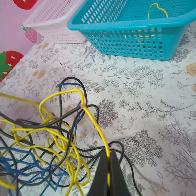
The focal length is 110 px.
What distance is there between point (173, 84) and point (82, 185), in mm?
233 millimeters

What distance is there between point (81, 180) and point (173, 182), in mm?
144 millimeters

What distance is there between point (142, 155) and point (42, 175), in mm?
197 millimeters

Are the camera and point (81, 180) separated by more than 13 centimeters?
Yes

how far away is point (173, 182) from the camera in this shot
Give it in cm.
14.1 centimeters

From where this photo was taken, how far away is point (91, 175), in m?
0.193 meters

